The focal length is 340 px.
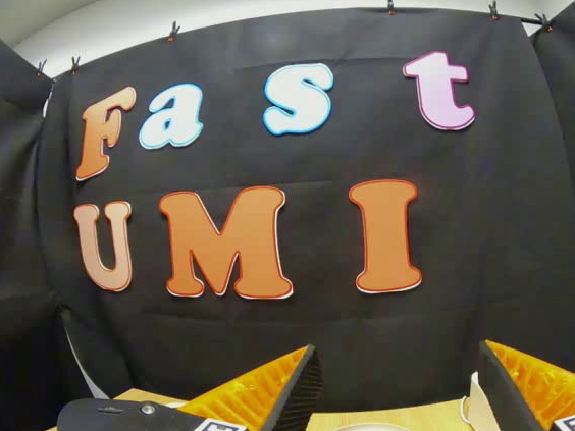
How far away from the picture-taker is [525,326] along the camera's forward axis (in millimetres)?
664

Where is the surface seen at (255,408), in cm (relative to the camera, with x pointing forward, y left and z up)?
(9.9, 1.8, -7.7)

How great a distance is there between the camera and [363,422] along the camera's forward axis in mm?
654

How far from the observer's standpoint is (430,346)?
731 mm

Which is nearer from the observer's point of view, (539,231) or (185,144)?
(539,231)

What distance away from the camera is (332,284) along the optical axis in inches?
31.40

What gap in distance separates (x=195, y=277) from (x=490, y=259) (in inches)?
30.98

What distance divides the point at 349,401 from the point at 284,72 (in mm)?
1058

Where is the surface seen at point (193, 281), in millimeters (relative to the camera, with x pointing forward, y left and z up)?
(863, 269, -201)

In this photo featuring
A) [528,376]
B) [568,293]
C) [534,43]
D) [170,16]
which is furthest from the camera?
[170,16]

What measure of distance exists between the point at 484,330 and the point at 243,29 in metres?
1.263

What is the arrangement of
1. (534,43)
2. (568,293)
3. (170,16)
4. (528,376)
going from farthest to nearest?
1. (170,16)
2. (534,43)
3. (568,293)
4. (528,376)

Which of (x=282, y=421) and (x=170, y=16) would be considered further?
(x=170, y=16)

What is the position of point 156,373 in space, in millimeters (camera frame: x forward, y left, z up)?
(899, 480, -567)

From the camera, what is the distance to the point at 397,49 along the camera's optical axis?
2.655 ft

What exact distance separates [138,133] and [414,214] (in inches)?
34.54

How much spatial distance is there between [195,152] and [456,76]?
78.2cm

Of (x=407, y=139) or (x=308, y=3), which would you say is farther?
(x=308, y=3)

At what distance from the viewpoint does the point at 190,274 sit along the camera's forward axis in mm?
865

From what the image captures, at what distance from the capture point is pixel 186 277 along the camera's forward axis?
86.7 centimetres

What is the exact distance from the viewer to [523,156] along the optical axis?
0.705 m

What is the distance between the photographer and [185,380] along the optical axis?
87.4 centimetres

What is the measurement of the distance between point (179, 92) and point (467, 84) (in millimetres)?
876
